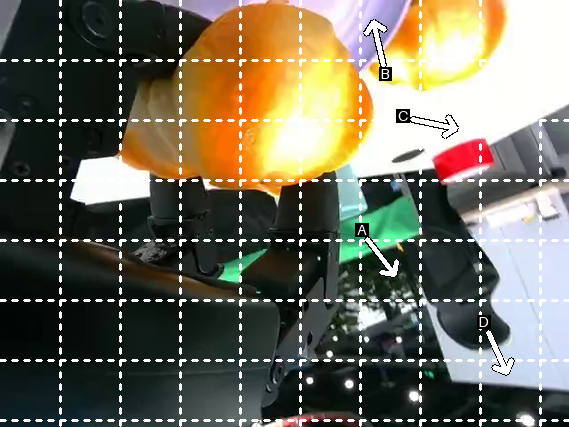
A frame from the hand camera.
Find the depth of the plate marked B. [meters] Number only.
0.19
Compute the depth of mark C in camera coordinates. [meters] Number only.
0.49
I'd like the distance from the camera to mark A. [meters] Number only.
4.48
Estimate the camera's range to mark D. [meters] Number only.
1.84
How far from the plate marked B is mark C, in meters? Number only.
0.35
